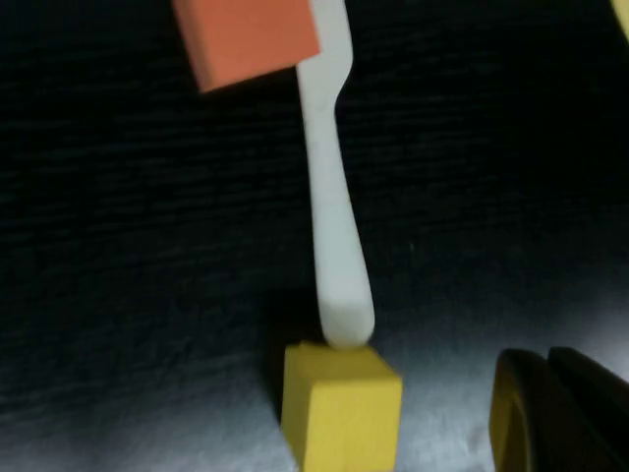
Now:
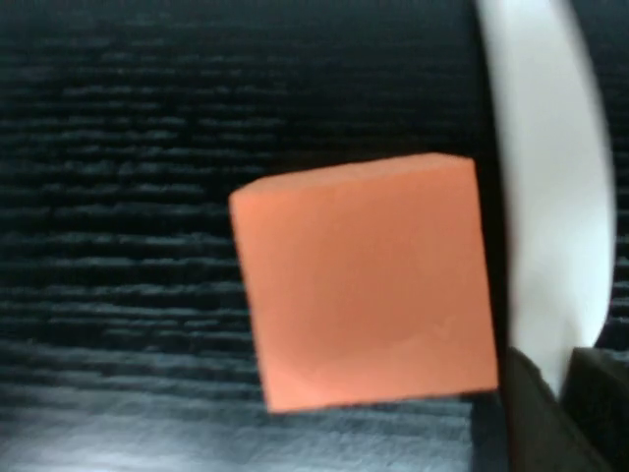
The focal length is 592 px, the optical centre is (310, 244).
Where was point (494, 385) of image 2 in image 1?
on the gripper
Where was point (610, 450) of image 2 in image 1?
on the gripper
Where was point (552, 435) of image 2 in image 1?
on the gripper
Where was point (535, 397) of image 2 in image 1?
on the gripper
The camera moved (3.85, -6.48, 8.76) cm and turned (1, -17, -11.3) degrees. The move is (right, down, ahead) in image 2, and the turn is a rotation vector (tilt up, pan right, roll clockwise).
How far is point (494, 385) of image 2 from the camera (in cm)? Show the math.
In image 1: it moves with the camera, so can't triangulate
Depth ≈ 9.5 cm
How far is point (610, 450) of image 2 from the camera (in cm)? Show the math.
In image 1: it moves with the camera, so can't triangulate
Depth ≈ 9.5 cm
